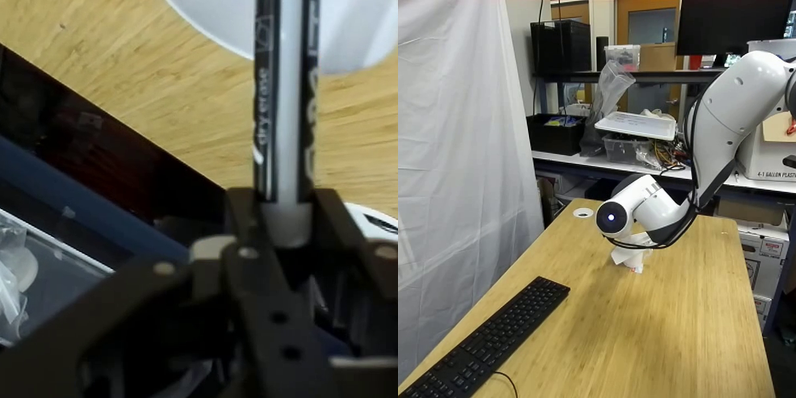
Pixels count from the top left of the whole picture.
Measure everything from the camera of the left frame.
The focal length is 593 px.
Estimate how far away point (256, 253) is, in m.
0.129
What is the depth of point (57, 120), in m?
1.207
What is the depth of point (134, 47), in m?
0.423
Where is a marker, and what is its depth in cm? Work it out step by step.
Location: (287, 74)
Endpoints: (255, 69), (317, 70)
Apparent size = sqrt((317 - 255)^2 + (70 - 69)^2) = 62 px
True size ≈ 1.6 cm
Depth = focal length * true size / apparent size = 593 * 1.6 / 62 = 15.3 cm
